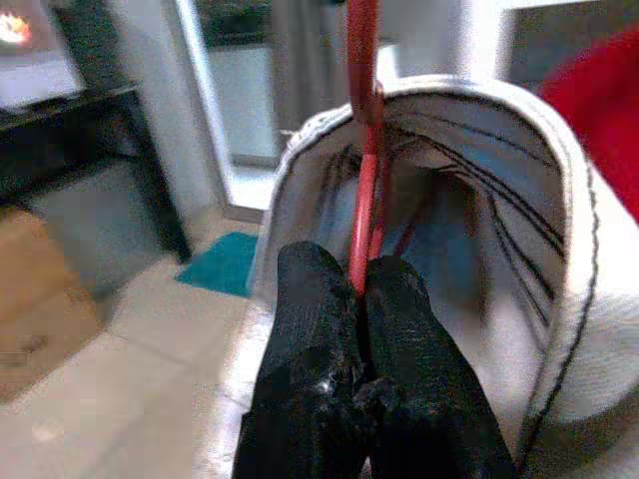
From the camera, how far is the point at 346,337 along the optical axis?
62 mm

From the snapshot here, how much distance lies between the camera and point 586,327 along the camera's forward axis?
68 millimetres

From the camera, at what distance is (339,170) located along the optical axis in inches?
4.91

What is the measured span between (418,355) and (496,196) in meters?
0.059

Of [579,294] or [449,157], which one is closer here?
[579,294]

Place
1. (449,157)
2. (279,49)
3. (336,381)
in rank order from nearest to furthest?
(336,381)
(449,157)
(279,49)

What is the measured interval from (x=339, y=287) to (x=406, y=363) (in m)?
0.018

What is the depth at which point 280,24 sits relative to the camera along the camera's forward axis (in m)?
0.936

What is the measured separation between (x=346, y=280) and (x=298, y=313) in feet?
0.050

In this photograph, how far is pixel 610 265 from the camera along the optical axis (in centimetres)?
6.7

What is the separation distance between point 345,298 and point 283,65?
3.348ft

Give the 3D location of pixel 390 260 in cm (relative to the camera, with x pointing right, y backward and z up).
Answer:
(1.6, -8.9, -0.6)

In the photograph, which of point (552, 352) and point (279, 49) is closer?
point (552, 352)

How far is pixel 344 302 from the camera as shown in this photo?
69 mm

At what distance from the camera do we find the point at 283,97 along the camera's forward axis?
103.4cm

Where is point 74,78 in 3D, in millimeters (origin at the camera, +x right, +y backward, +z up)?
(-617, -1003, 396)

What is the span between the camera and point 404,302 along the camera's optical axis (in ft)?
0.239
